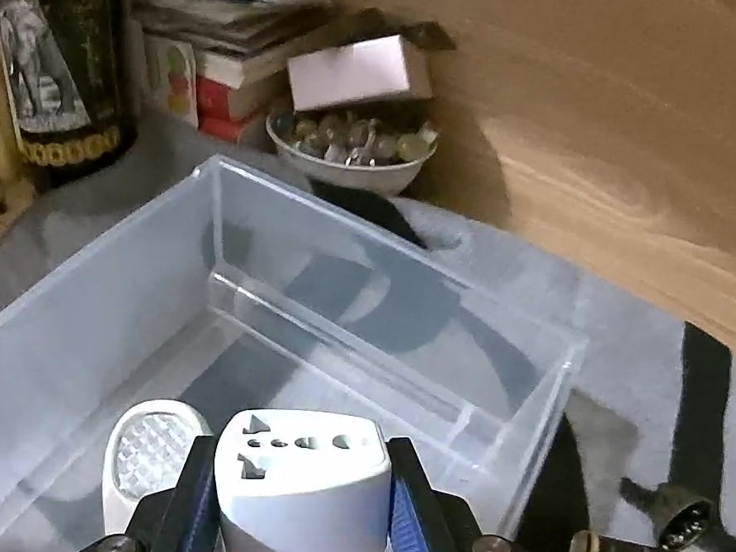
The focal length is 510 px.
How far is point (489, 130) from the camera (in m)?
0.315
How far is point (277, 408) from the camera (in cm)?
21.6
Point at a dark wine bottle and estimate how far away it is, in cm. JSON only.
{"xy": [65, 31], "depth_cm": 20.5}
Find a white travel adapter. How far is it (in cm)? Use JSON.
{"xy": [304, 493], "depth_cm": 9.6}
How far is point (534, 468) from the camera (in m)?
0.127
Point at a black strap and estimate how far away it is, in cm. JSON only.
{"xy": [700, 427], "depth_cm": 21.7}
